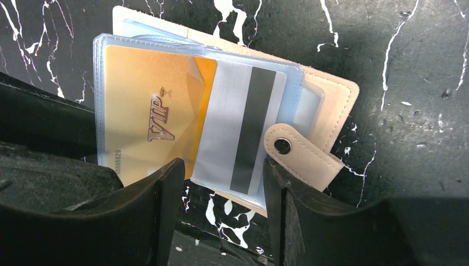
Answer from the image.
The card @ x=159, y=82 lies ahead of the gripper tips, along the gripper axis, by 1.5 cm.
For alignment with the card @ x=159, y=82, the direction of travel is left.
